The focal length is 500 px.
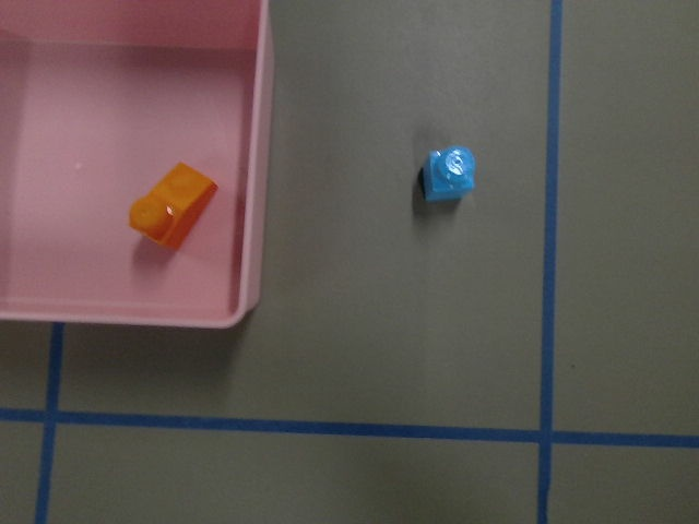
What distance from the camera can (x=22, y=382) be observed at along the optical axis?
1.308 ft

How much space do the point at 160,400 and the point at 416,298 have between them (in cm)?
22.0

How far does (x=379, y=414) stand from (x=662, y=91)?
0.362 m

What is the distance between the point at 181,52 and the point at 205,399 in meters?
0.287

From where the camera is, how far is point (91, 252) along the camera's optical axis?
40.7 centimetres

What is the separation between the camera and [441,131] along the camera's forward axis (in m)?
0.423

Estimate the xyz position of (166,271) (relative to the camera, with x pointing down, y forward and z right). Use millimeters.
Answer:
(9, 407, -149)

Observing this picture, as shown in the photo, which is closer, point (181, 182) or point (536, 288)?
point (181, 182)

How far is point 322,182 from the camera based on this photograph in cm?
41.7

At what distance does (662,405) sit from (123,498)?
1.422ft

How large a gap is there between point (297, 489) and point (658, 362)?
30.7 cm

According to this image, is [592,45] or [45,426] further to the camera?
[592,45]

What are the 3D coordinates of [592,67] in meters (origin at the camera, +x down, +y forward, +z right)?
(-0.165, 0.430, 0.206)

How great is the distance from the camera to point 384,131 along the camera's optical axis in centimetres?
42.2

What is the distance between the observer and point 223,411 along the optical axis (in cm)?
40.0

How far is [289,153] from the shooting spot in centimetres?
41.8

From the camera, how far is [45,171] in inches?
16.25

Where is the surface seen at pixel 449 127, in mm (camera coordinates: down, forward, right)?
(-112, 423, 83)

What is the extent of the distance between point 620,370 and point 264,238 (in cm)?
30.8

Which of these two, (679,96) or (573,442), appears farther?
(679,96)

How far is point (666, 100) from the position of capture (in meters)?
0.428
